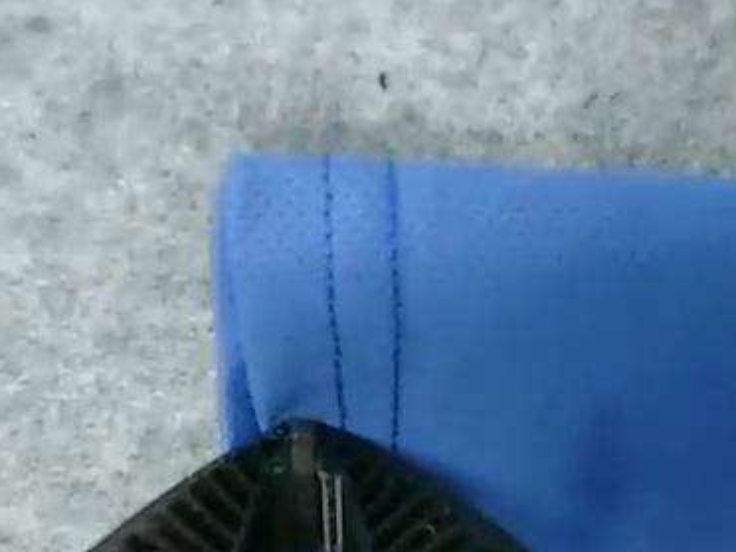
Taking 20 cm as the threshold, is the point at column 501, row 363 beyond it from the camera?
no
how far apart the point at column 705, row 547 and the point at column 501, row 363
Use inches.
around 1.6 in
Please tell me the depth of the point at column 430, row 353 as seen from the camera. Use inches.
around 4.6 in
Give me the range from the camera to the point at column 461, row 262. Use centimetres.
around 11.3 cm
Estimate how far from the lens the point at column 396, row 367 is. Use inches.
around 4.6 in
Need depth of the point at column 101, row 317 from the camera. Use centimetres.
around 11.6 cm
